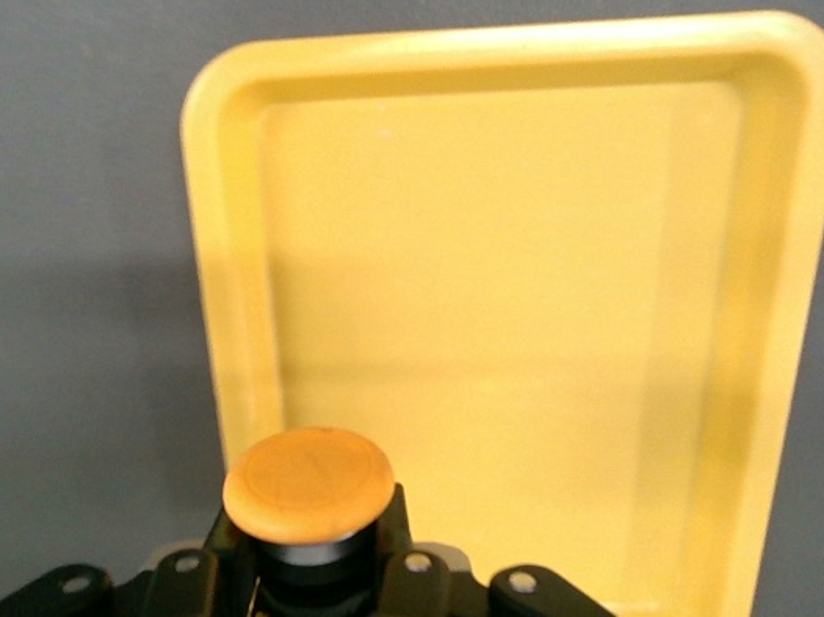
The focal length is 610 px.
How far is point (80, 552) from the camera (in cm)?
36.6
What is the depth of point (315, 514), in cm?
12.7
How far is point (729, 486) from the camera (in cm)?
29.8
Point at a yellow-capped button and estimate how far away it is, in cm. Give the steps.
Position in the image: (309, 487)
Edge pixels: (222, 495), (394, 479)
Size in the image = √((394 - 222)² + (495 - 479)²) = 173 px
Actual size ≈ 3.9 cm
Depth = focal length · actual size / size in the image = 610 · 3.9 / 173 = 13.8 cm
